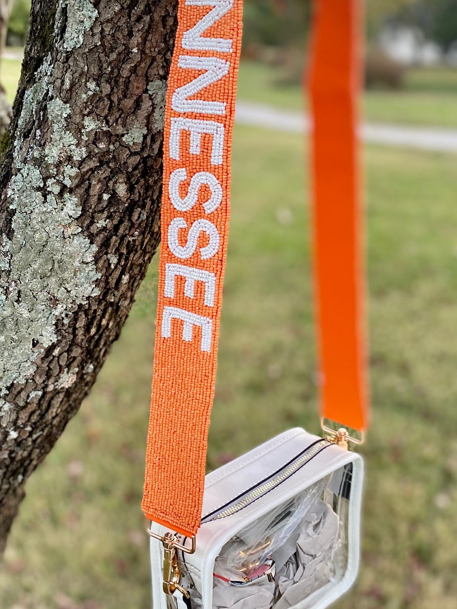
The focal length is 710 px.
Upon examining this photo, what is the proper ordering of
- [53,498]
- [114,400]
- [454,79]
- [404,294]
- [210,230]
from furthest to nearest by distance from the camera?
[454,79] → [404,294] → [114,400] → [53,498] → [210,230]

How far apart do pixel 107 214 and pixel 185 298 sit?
0.16m

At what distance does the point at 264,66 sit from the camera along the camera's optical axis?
22933 millimetres

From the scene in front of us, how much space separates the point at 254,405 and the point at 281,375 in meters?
0.38

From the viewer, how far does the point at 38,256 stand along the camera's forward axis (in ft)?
2.91

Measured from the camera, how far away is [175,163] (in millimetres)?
767

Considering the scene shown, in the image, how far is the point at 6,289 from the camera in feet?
2.99

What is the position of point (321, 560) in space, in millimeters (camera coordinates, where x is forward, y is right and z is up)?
(1087, 142, -389)

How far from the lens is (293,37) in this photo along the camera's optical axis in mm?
17259

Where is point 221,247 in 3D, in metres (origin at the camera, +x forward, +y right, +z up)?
(0.77, -0.01, 0.06)

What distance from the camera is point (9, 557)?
2.81 m

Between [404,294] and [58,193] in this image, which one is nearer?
[58,193]

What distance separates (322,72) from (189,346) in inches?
16.3

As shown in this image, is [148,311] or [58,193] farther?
[148,311]

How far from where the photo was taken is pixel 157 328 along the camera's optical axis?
33.0 inches

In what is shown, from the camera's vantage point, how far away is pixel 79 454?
3.35m

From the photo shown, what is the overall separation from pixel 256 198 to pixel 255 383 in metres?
3.67

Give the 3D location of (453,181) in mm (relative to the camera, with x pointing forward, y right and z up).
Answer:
(7818, 2518, 1378)

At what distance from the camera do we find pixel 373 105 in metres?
15.6

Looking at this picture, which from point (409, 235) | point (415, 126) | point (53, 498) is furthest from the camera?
point (415, 126)

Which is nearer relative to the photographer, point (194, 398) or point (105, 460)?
point (194, 398)

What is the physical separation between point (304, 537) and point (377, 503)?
2.07 m

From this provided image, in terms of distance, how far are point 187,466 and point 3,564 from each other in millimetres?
2236
